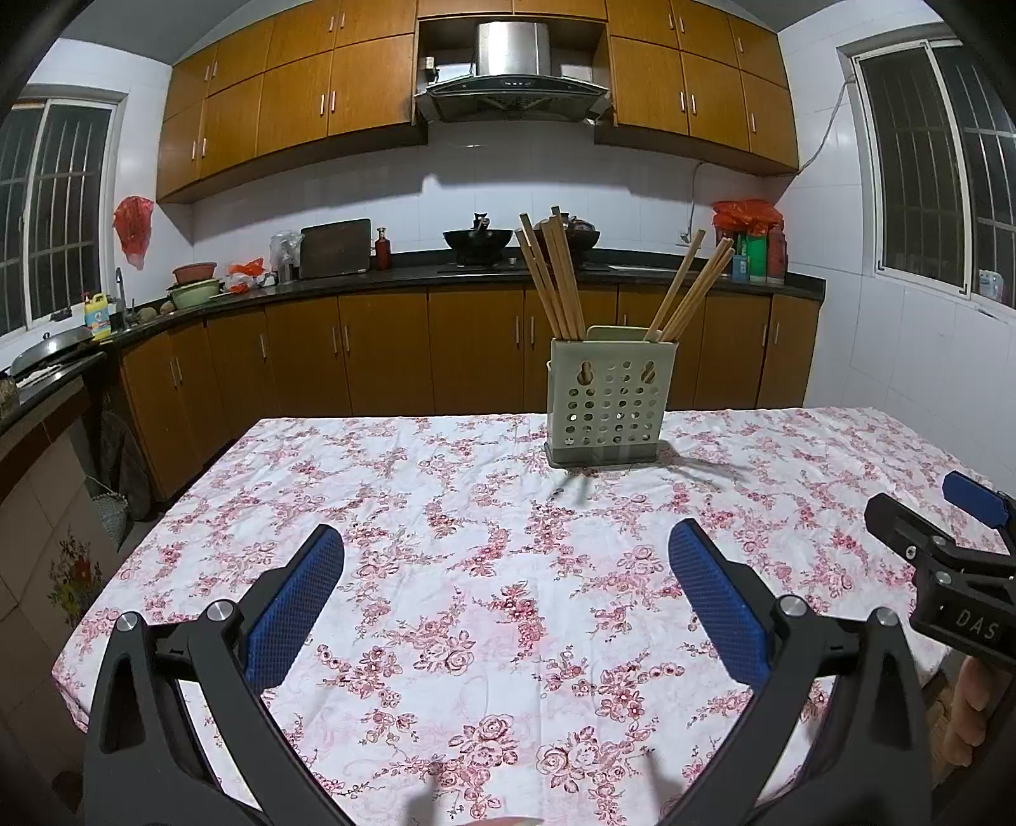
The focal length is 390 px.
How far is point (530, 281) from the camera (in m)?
1.450
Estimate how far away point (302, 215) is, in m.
1.774
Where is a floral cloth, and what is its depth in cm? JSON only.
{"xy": [509, 649], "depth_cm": 21.8}
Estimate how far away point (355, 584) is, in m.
0.264
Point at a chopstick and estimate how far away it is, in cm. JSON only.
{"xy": [679, 322], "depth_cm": 36.1}
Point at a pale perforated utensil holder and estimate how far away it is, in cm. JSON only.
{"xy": [608, 385], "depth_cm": 38.8}
